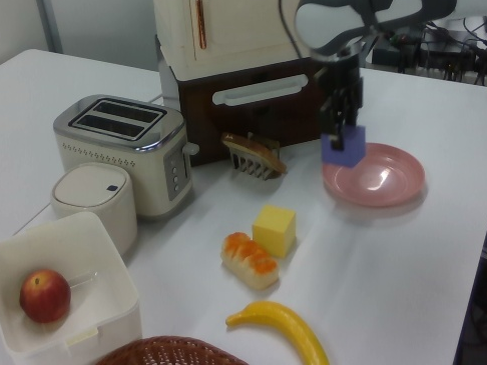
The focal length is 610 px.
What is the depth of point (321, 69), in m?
1.034
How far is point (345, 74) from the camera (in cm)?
102.2
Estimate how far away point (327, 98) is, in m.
1.052
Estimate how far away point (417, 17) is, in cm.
75.0
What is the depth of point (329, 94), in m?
1.046
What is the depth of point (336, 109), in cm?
106.2
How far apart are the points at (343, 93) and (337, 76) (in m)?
0.049
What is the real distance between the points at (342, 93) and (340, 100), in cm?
1.3
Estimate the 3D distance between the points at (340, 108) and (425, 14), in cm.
34.0
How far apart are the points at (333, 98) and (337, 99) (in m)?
0.009
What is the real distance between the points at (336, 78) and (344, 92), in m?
0.049
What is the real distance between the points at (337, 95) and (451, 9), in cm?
33.9
